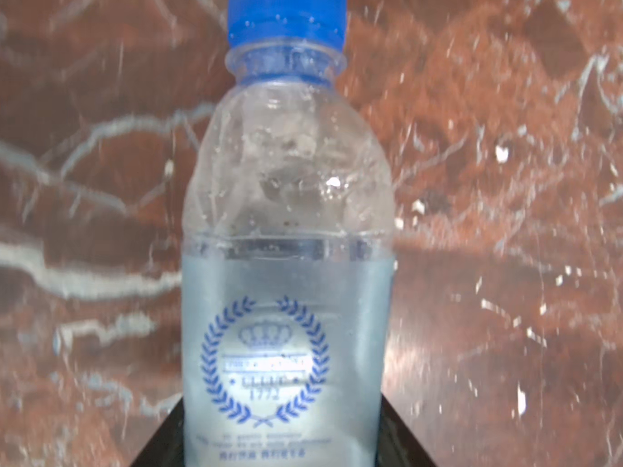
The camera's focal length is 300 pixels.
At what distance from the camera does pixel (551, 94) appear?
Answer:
roughly 142 millimetres
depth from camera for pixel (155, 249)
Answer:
roughly 111 millimetres
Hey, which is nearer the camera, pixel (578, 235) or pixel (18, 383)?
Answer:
pixel (18, 383)
